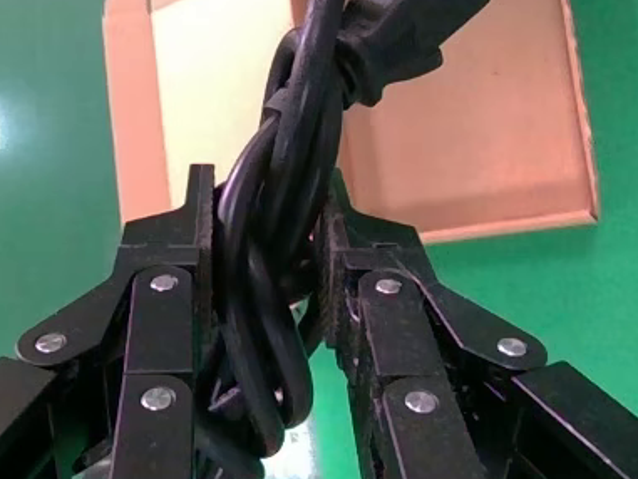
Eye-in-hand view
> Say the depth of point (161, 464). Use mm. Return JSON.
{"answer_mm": 85}
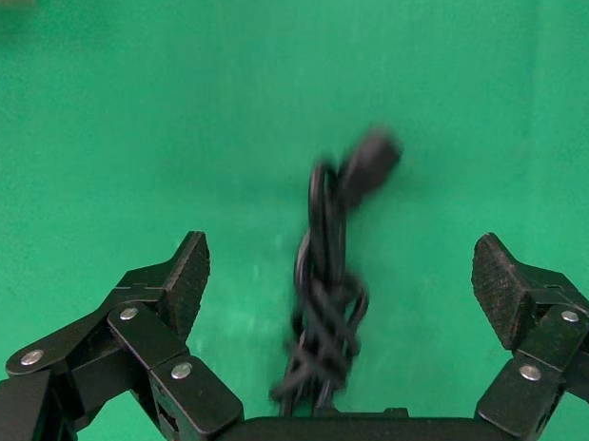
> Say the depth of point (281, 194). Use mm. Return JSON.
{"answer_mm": 226}
